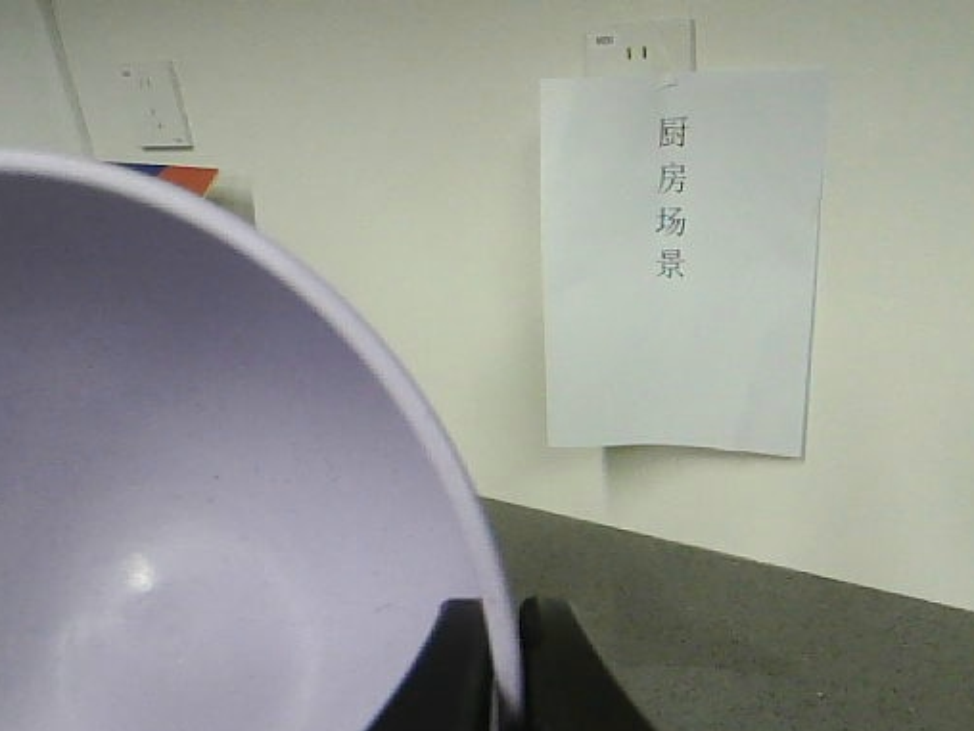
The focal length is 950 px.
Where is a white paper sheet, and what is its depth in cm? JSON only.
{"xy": [677, 181], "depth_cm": 70.9}
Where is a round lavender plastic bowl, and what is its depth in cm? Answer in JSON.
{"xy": [192, 522], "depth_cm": 16.7}
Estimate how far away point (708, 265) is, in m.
0.730
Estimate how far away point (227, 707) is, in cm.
16.5
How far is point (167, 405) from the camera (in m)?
0.157
